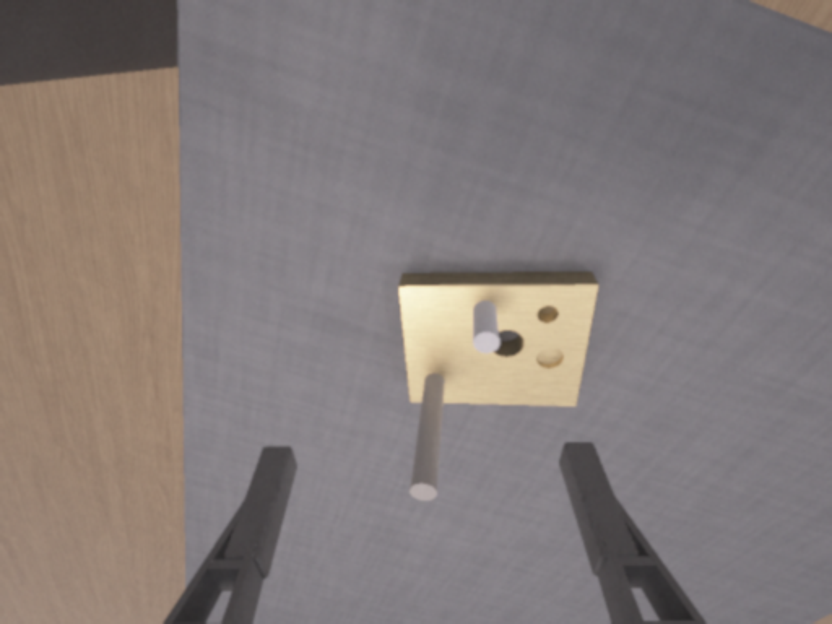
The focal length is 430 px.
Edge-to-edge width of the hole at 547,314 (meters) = 0.010 metres
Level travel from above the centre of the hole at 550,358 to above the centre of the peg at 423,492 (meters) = 0.062 metres
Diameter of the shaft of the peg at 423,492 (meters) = 0.011 metres
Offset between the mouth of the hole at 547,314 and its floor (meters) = 0.008 metres
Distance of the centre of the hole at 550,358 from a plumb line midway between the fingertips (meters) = 0.068 metres
